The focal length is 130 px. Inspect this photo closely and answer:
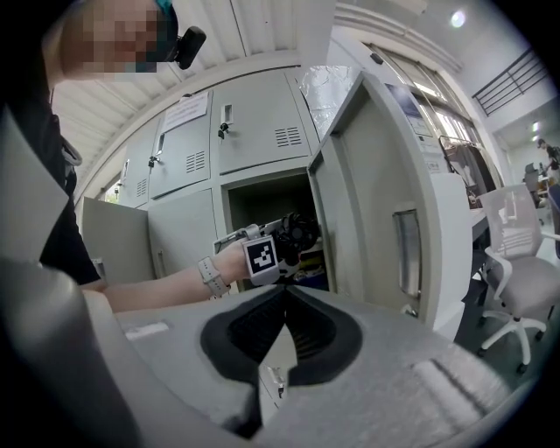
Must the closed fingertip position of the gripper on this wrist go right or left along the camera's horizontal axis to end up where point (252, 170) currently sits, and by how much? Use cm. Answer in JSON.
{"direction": "left", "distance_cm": 7.4}

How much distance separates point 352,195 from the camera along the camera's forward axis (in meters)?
0.184

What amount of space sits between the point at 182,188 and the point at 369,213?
479 millimetres

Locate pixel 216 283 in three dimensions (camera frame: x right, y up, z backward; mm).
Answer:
(-111, -106, -198)

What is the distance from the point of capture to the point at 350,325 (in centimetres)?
4.9

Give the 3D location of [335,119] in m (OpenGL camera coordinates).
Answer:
(0.081, 0.154, -0.164)

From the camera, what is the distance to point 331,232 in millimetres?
302

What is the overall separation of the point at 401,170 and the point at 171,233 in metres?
0.521

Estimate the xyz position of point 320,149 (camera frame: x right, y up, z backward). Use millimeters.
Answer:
(76, 141, -236)

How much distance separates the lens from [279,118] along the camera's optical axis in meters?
0.342

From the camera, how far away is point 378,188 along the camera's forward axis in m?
0.138

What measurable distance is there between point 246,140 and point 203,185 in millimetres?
180

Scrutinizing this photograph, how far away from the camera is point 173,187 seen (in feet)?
1.149

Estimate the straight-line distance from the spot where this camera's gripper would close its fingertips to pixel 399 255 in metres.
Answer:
0.138

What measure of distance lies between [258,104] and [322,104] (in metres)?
0.247

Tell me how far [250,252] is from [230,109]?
1.543 ft

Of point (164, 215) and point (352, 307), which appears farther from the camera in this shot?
point (164, 215)

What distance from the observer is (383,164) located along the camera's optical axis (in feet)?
0.395

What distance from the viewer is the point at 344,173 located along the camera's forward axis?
0.614 ft

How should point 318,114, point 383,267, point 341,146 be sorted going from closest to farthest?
point 383,267 < point 341,146 < point 318,114

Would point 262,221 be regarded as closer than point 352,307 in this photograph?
No

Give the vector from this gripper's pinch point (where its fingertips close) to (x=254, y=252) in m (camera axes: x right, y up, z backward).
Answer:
(-0.035, 0.006, -0.084)

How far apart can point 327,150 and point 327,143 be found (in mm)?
14

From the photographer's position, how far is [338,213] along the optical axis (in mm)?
232

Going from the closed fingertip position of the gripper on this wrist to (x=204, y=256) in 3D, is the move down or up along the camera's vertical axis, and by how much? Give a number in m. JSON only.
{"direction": "down", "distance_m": 0.048}

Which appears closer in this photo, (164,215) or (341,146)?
(341,146)

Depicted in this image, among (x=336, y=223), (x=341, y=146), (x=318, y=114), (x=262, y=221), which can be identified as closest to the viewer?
(x=341, y=146)
